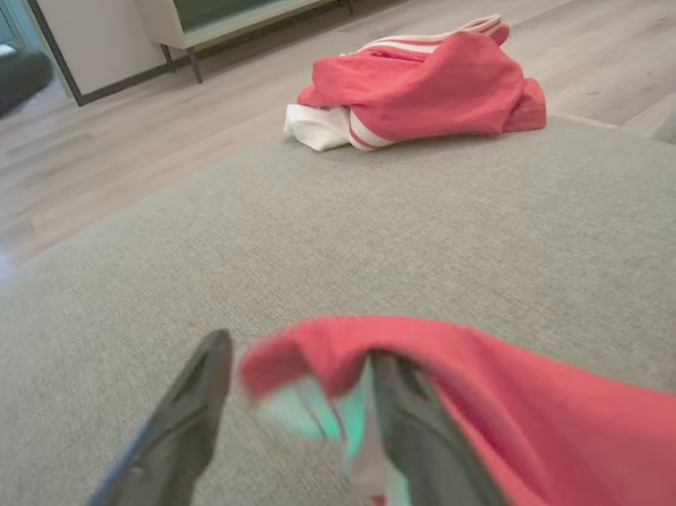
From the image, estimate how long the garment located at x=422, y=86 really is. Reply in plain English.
Approximately 179 mm.

